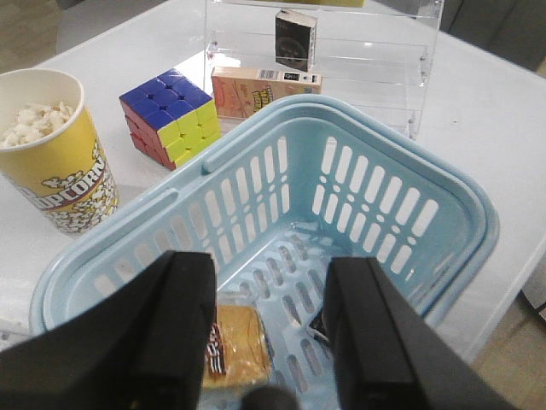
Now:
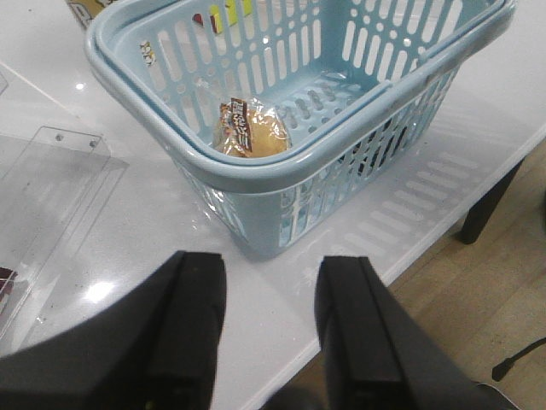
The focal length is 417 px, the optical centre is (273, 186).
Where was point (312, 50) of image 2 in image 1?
[281, 208]
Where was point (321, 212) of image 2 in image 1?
out of view
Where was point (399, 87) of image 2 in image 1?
hidden
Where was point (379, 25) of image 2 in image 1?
[350, 196]
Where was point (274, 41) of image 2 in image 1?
[242, 217]
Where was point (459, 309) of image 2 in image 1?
hidden
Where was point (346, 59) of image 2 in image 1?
[317, 213]
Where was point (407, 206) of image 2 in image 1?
hidden
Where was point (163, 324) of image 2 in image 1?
on the gripper
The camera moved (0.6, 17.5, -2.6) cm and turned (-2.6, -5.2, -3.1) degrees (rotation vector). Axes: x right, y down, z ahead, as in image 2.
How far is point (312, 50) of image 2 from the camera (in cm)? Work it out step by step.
Match in image 1: (281, 208)
Lens distortion: small
Corrected for the turn = (281, 208) rotated by (2.6, 5.2, 3.1) degrees = (318, 191)
Shift in y = 191 - 50 = 141 px
Pixels from centre = 191 - 186 = 5 px
Depth = (focal length × move down - pixels from centre × move ahead) / shift = (417 × 17.5 - 5 × (-2.6)) / 141 = (7297.5 - (-13)) / 141 = 7310.5 / 141 = 51.8 cm
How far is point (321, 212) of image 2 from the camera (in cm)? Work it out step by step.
Match in image 1: out of view, so can't triangulate
Depth by eye ≈ 40.7 cm
